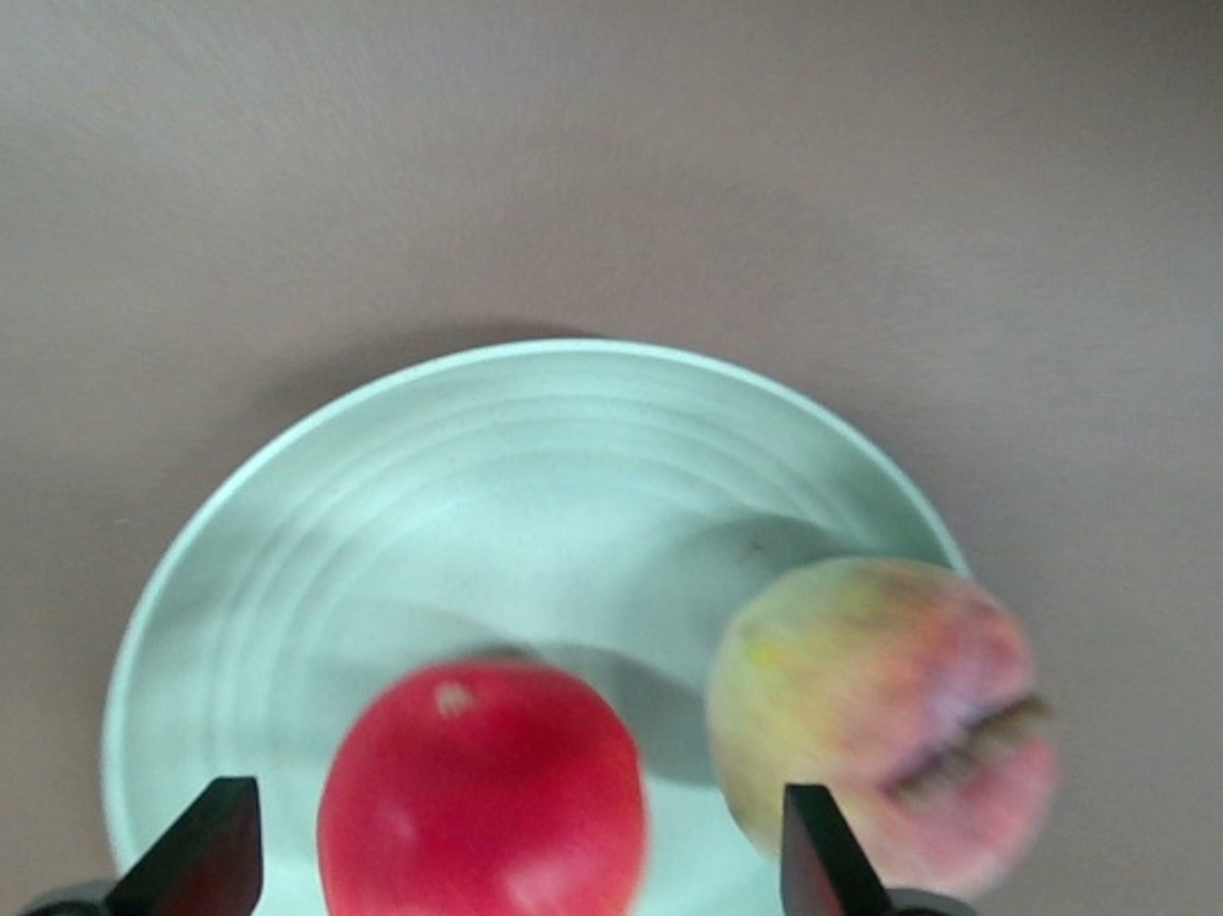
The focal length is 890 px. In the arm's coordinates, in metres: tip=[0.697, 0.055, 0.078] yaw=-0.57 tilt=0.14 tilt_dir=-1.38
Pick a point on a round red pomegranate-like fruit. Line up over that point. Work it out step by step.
Round red pomegranate-like fruit: pixel (484, 834)
Where the gripper would land: (527, 782)
Error right in the image ≈ -0.009 m
Error up in the image ≈ -0.007 m
Image right, in the arm's axes = (cos(yaw), sin(yaw)) = (cos(-0.57), sin(-0.57)) = (0.842, -0.540)
Image up, in the arm's axes = (-sin(yaw), cos(yaw)) = (0.540, 0.842)
Move = error right × image right + error up × image up = -0.009 × (0.842, -0.540) + (-0.007) × (0.540, 0.842) = (-0.011, -0.001) m
Target = tip + move = (0.697, 0.055) + (-0.011, -0.001) = (0.686, 0.054) m
Distance to move = √((-0.011)² + (-0.001)²) = 0.011 m
Already lined up (within 0.02 m)? 0.011 < 0.02, so yes
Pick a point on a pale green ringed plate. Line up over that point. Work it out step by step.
Pale green ringed plate: pixel (422, 477)
Where the gripper would land: (527, 782)
Error right in the image ≈ -0.022 m
Error up in the image ≈ 0.047 m
Image right, in the arm's axes = (cos(yaw), sin(yaw)) = (cos(-0.57), sin(-0.57)) = (0.842, -0.540)
Image up, in the arm's axes = (-sin(yaw), cos(yaw)) = (0.540, 0.842)
Move = error right × image right + error up × image up = -0.022 × (0.842, -0.540) + 0.047 × (0.540, 0.842) = (0.007, 0.051) m
Target = tip + move = (0.697, 0.055) + (0.007, 0.051) = (0.704, 0.106) m
Distance to move = √(0.007² + 0.051²) = 0.051 m
Already lined up (within 0.02 m)? 0.051 ≥ 0.02, so no
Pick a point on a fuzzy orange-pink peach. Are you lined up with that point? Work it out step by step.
Fuzzy orange-pink peach: pixel (885, 717)
Where the gripper would land: (527, 782)
Error right in the image ≈ 0.075 m
Error up in the image ≈ 0.004 m
Image right, in the arm's axes = (cos(yaw), sin(yaw)) = (cos(-0.57), sin(-0.57)) = (0.842, -0.540)
Image up, in the arm's axes = (-sin(yaw), cos(yaw)) = (0.540, 0.842)
Move = error right × image right + error up × image up = 0.075 × (0.842, -0.540) + 0.004 × (0.540, 0.842) = (0.065, -0.037) m
Target = tip + move = (0.697, 0.055) + (0.065, -0.037) = (0.762, 0.018) m
Distance to move = √(0.065² + (-0.037)²) = 0.075 m
Lined up (within 0.02 m)? 0.075 ≥ 0.02, so no
